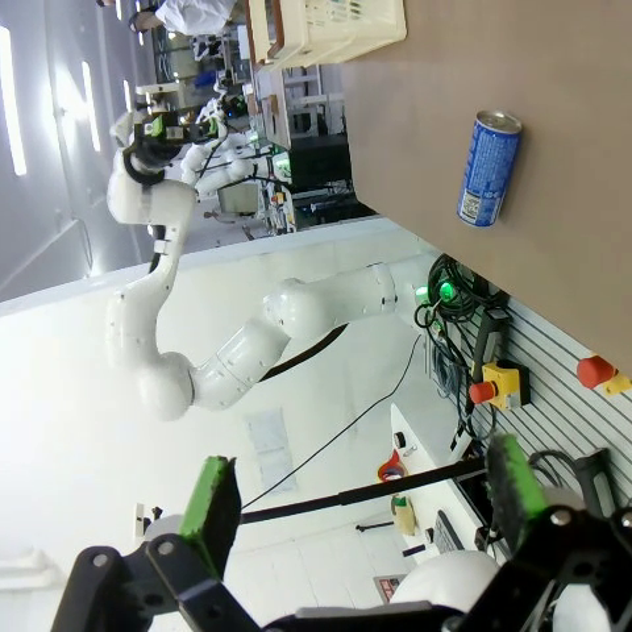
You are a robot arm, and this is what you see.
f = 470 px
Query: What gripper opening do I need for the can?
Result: around 0.052 m
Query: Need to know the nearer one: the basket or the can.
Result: the can
